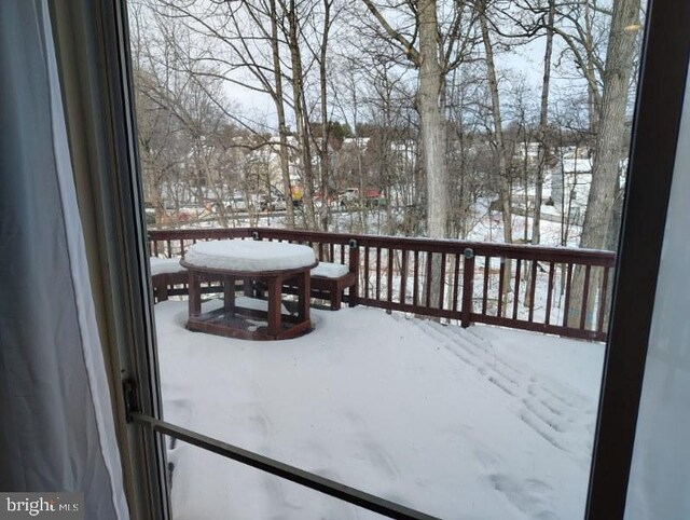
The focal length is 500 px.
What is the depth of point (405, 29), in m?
5.099
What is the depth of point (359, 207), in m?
5.544
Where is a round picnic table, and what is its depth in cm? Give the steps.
Pixel: (253, 281)
Edges: (189, 282), (309, 291)
Apparent size = sqrt((309 - 189)^2 + (291 - 282)^2) = 120 px
Real size: about 122.0 cm
Distance = focal length * real size / apparent size = 500 * 122.0 / 120 = 508.3 cm
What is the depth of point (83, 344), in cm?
202.4
